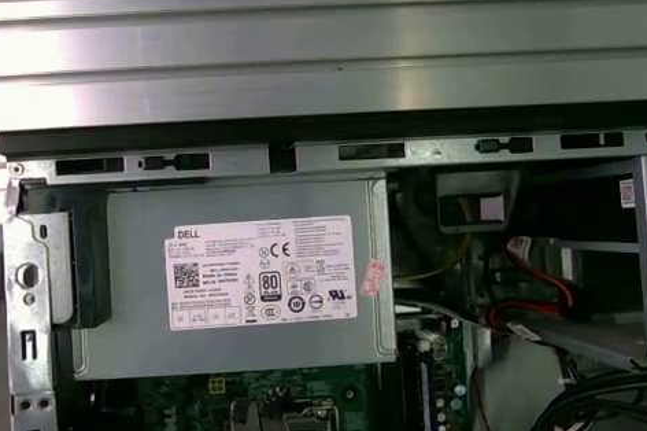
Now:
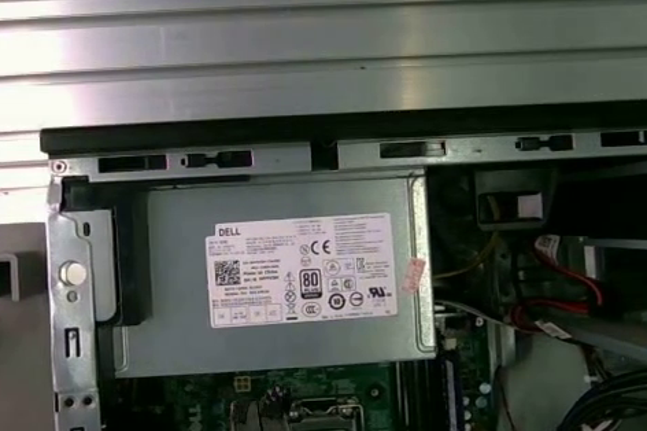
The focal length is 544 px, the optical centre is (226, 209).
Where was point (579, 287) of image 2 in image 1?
[552, 289]
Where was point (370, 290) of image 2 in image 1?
[330, 293]
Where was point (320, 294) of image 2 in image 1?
[279, 297]
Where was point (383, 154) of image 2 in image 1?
[341, 156]
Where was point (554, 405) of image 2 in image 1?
[531, 407]
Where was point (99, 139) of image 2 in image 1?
[57, 141]
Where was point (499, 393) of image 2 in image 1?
[475, 395]
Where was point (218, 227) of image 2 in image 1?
[177, 229]
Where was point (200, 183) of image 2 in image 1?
[159, 185]
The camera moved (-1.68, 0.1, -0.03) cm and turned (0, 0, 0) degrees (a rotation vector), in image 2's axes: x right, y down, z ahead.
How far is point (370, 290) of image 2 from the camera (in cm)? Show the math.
Same point in image 1: (330, 293)
Lens distortion: small
With the camera's turn undone = (330, 293) rotated by (0, 0, 0) degrees = (330, 293)
Disparity in x = 330 - 370 = -40 px
Pixels from centre = 330 - 226 = 104 px
Depth = (focal length * move right - pixels from centre * move ahead) / disparity = (544 * (-1.68) - 104 * (-0.03)) / (-40) = (-913.92 - (-3.12)) / (-40) = -910.8 / (-40) = 22.8 cm
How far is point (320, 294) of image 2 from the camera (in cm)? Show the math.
Same point in image 1: (279, 297)
Lens distortion: small
With the camera's turn undone = (279, 297) rotated by (0, 0, 0) degrees = (279, 297)
Disparity in x = 279 - 320 = -41 px
Pixels from centre = 279 - 226 = 53 px
Depth = (focal length * move right - pixels from centre * move ahead) / disparity = (544 * (-1.68) - 53 * (-0.03)) / (-41) = (-913.92 - (-1.59)) / (-41) = -912.33 / (-41) = 22.3 cm
